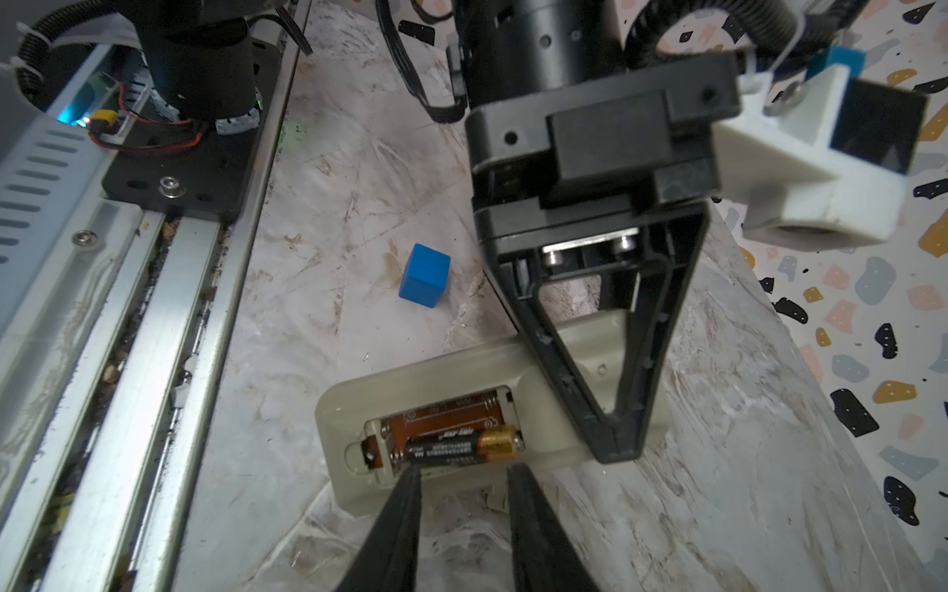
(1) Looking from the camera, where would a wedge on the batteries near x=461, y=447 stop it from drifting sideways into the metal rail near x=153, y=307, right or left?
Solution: left
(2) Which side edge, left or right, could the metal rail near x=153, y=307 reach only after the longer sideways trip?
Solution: right
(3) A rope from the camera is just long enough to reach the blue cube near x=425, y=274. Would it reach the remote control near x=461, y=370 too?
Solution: yes
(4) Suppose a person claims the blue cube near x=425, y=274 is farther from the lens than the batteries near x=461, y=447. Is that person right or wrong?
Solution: right
